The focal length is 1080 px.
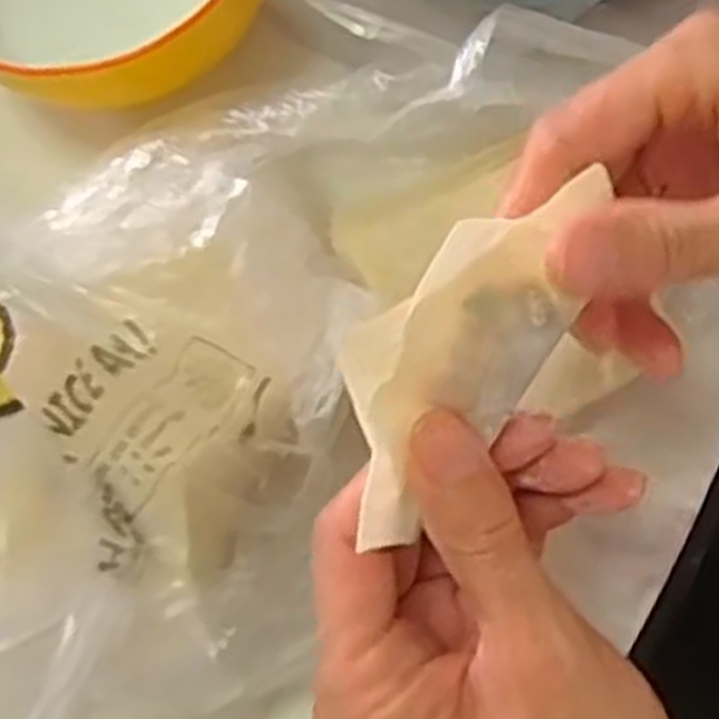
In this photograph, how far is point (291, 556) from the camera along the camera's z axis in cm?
31.3

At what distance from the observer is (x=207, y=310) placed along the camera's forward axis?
280 millimetres

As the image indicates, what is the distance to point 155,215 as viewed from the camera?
305 millimetres

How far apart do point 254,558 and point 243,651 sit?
2.4cm

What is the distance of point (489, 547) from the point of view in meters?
0.24

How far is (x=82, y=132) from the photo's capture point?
0.40 metres

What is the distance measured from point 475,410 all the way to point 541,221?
0.149 ft

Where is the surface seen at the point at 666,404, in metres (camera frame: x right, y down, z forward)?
(0.098, 0.014, 0.338)

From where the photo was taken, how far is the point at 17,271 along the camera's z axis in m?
0.28

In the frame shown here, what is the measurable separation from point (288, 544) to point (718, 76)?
0.17 meters

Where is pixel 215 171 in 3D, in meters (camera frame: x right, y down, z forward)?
(-0.040, -0.054, 0.306)

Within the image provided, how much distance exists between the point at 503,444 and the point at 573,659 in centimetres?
4.9

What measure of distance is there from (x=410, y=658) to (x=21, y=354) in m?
0.12

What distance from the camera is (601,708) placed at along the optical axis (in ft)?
0.77

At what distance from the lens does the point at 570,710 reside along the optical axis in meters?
0.23

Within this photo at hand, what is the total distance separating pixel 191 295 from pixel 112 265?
0.83 inches

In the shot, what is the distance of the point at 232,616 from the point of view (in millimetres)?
305

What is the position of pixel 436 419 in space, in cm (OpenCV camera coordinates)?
(1.8, 1.3, 24.6)
